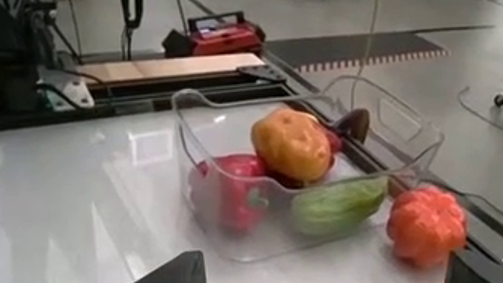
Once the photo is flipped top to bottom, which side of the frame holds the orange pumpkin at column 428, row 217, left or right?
right

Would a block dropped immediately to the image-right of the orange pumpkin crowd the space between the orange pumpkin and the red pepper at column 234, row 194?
no

